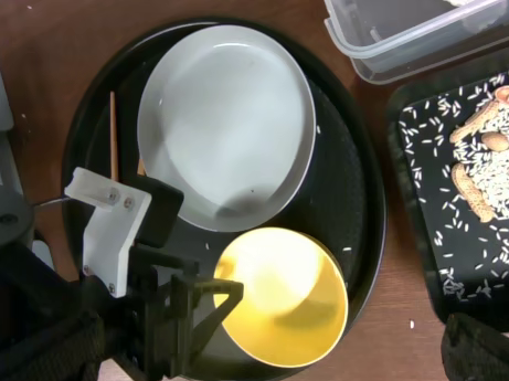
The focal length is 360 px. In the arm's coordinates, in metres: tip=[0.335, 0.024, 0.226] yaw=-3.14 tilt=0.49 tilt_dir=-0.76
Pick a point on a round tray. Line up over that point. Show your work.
Round tray: at (336, 210)
Spot straight below the gripper: (368, 217)
Offset right in the image ≈ -0.028 m
Offset up in the image ≈ 0.004 m
Image right, in the arm's axes = (cos(yaw), sin(yaw)) = (cos(-3.14), sin(-3.14)) = (-1.000, -0.002)
Image up, in the arm's axes = (-sin(yaw), cos(yaw)) = (0.002, -1.000)
Move = offset right × image right + offset up × image up = -0.028 × (-1.000, -0.002) + 0.004 × (0.002, -1.000) = (0.028, -0.004) m
Target = tip + move = (0.335, 0.024) + (0.028, -0.004) = (0.363, 0.020) m
Length of the move = √(0.028² + (-0.004)²) = 0.028 m
Already lined up (within 0.02 m)? 0.028 ≥ 0.02, so no
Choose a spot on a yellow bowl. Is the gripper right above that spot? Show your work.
Yellow bowl: at (285, 325)
Spot straight below the gripper: (368, 217)
Offset right in the image ≈ -0.072 m
Offset up in the image ≈ -0.108 m
Image right, in the arm's axes = (cos(yaw), sin(yaw)) = (cos(-3.14), sin(-3.14)) = (-1.000, -0.002)
Image up, in the arm's axes = (-sin(yaw), cos(yaw)) = (0.002, -1.000)
Move = offset right × image right + offset up × image up = -0.072 × (-1.000, -0.002) + (-0.108) × (0.002, -1.000) = (0.072, 0.108) m
Target = tip + move = (0.335, 0.024) + (0.072, 0.108) = (0.407, 0.132) m
Length of the move = √(0.072² + 0.108²) = 0.130 m
Lined up (within 0.02 m)? 0.130 ≥ 0.02, so no
